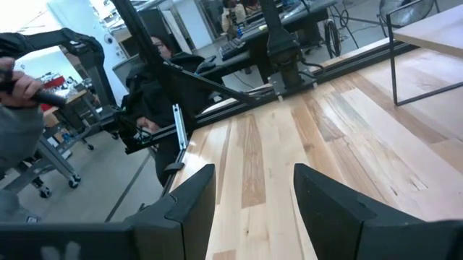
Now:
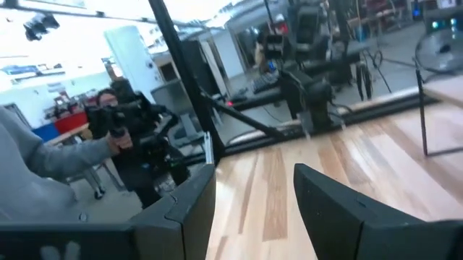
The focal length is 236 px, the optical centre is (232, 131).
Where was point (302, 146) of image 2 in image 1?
[275, 109]
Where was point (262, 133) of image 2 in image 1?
[234, 100]
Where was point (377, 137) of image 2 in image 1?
[349, 92]
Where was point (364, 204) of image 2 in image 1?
on the gripper
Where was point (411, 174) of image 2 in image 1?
[383, 124]
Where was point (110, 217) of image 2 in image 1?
[89, 204]
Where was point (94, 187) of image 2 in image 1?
[67, 176]
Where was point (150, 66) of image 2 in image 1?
[109, 41]
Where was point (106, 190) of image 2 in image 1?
[81, 177]
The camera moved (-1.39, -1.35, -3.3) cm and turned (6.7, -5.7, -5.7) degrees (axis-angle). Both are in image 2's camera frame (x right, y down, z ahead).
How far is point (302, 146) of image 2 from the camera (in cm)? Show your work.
In image 1: (275, 109)
Lens distortion: small
Without the rotation = (275, 109) rotated by (-6.7, 5.7, 5.7) degrees = (300, 142)
Disparity in y = 142 − 146 = -4 px, too small to triangulate
Depth ≈ 68.5 cm
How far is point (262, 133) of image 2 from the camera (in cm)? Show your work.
In image 1: (234, 100)
Lens distortion: small
Without the rotation = (234, 100) rotated by (-6.7, 5.7, 5.7) degrees = (259, 129)
Disparity in y = 129 − 133 = -4 px, too small to triangulate
Depth ≈ 84.6 cm
